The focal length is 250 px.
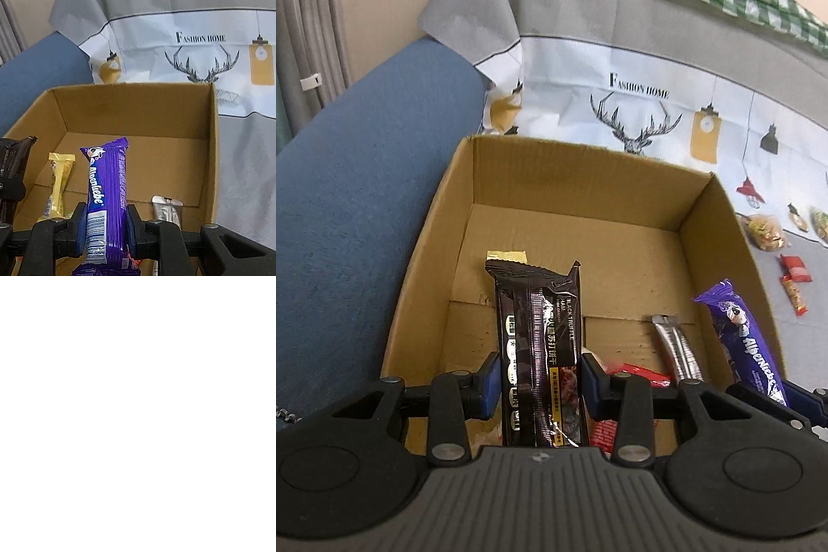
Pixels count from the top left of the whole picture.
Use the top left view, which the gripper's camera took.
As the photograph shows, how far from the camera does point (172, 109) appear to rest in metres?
0.382

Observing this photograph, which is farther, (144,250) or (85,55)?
(85,55)

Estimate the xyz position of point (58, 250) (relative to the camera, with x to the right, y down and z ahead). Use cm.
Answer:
(-3.0, 4.3, 8.7)

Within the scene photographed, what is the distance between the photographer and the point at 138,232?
98 millimetres

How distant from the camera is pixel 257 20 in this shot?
521 mm

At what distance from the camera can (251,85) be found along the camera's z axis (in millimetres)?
548

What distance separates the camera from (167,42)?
23.92 inches

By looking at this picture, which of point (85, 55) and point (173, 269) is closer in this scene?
point (173, 269)

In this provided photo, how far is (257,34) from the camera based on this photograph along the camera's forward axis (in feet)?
1.748

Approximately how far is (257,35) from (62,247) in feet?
2.054

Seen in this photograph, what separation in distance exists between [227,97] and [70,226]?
50.2cm

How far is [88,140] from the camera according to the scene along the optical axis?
1.467 feet

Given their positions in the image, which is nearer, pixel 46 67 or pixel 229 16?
pixel 46 67

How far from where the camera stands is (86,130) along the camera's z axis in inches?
18.01

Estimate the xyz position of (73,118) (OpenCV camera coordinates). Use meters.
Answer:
(-0.116, -0.035, 0.449)

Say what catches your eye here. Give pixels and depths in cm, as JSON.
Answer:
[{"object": "purple Alpenliebe candy roll", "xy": [106, 191], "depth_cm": 13.5}, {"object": "cracker pack", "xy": [8, 167], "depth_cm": 21.1}, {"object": "yellow bar", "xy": [59, 184], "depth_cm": 33.1}]

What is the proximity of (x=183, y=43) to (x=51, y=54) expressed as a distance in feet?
1.049

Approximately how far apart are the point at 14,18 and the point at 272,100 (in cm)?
101.1
